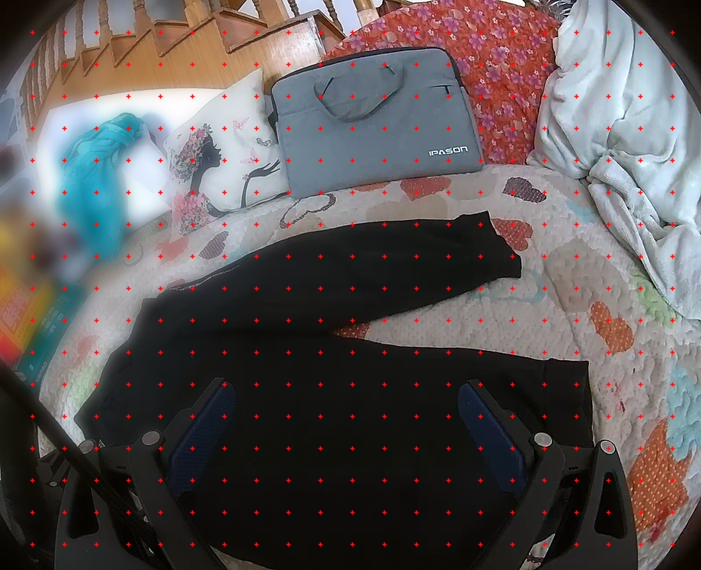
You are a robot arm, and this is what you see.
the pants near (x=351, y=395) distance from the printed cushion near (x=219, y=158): 569 mm.
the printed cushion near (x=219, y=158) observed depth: 490 mm.
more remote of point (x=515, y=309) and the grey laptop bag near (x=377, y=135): The grey laptop bag near (x=377, y=135).
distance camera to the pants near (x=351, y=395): 183 mm.
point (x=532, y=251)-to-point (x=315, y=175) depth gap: 232 mm.
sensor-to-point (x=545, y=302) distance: 197 mm.
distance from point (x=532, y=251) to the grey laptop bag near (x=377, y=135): 341 mm.
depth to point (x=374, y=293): 245 mm.
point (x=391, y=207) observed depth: 373 mm.
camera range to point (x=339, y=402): 180 mm.
